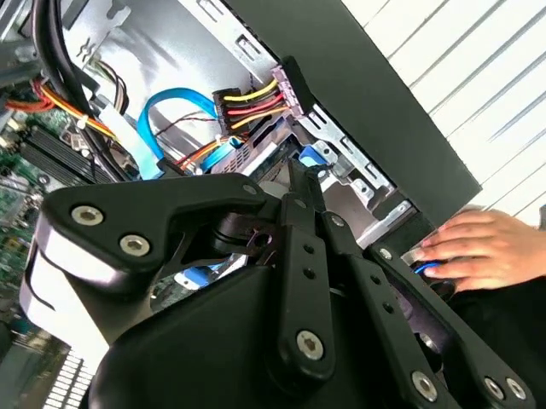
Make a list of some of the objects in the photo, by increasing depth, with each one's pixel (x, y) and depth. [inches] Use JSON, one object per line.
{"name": "black cable bundle", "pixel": [47, 32], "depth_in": 6.9}
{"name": "black power connector", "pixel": [225, 121], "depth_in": 6.9}
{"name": "black heat sink", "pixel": [46, 152], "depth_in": 12.1}

